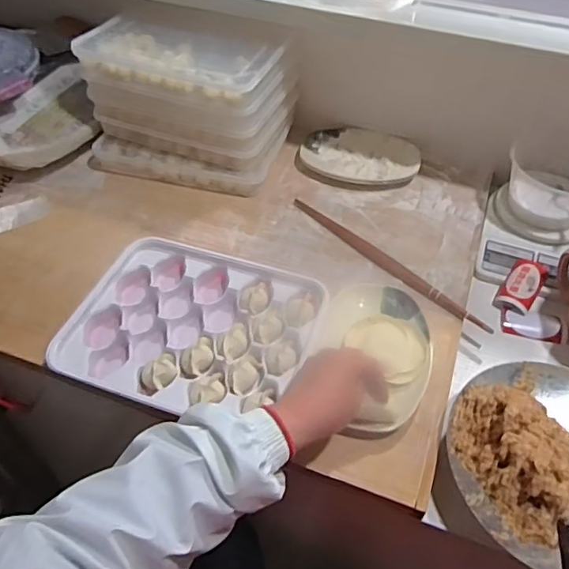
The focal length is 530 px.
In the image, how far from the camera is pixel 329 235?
780 mm

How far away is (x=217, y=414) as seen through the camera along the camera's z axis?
0.462m

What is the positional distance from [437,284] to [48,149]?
2.049 ft

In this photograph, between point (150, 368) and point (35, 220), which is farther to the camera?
point (35, 220)

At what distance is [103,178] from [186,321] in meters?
0.344

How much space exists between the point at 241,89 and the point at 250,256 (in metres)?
0.233

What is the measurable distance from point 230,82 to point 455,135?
40.6 centimetres

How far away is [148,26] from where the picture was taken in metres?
0.836

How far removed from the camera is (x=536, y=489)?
19.66 inches

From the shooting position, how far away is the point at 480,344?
0.685 meters

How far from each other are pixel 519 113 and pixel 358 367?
55.5 centimetres

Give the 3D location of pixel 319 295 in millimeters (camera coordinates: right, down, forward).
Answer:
(45, 12, 671)

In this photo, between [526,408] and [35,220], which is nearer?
[526,408]

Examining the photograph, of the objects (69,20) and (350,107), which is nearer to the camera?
(350,107)

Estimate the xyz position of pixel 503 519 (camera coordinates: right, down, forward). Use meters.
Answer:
(0.209, 0.223, 0.510)

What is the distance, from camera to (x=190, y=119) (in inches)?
31.65

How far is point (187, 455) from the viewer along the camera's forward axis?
0.437 m

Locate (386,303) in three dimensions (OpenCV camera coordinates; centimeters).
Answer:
(13.2, 2.3, 68.0)

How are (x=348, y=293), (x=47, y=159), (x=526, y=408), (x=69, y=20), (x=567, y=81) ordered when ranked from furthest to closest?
(x=69, y=20) > (x=47, y=159) > (x=567, y=81) > (x=348, y=293) > (x=526, y=408)

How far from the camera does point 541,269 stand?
2.416 feet

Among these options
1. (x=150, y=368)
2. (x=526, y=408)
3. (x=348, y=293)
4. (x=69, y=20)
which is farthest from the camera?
(x=69, y=20)

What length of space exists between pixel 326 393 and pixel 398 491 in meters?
0.133

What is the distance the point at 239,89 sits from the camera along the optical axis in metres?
0.725
